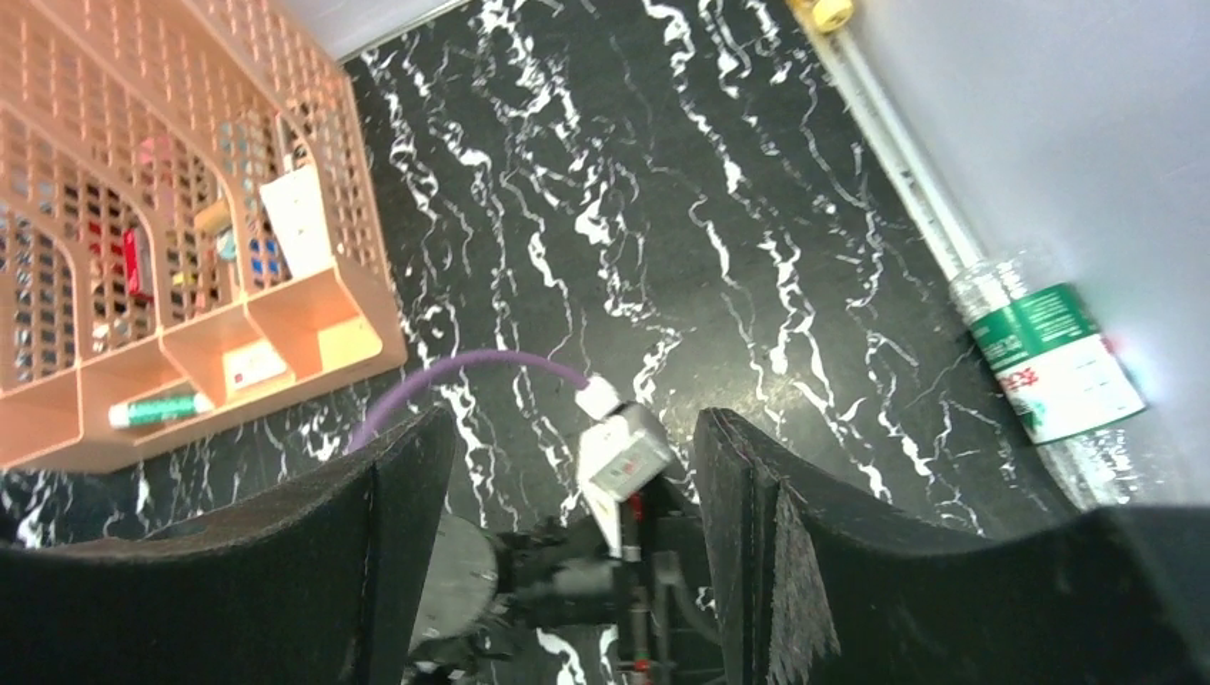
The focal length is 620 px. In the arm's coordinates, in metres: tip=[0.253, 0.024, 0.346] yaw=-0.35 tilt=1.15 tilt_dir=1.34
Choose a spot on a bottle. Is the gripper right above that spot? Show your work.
Bottle: at (1106, 453)
Going straight down, the gripper lands at: (703, 481)
Gap right in the picture: about 0.256 m
Gap up in the picture: about 0.010 m
Picture right, in the arm's axes = (cos(yaw), sin(yaw)) = (cos(-0.35), sin(-0.35)) = (0.939, -0.343)
Picture up, in the arm's axes = (-sin(yaw), cos(yaw)) = (0.343, 0.939)
Move = gap right * picture right + gap up * picture up = 0.256 * (0.939, -0.343) + 0.010 * (0.343, 0.939) = (0.244, -0.078) m
Target = tip + move = (0.253, 0.024) + (0.244, -0.078) = (0.497, -0.054) m
Length of the move = sqrt(0.244^2 + (-0.078)^2) = 0.256 m
Lined up (within 0.02 m)? 0.256 >= 0.02, so no
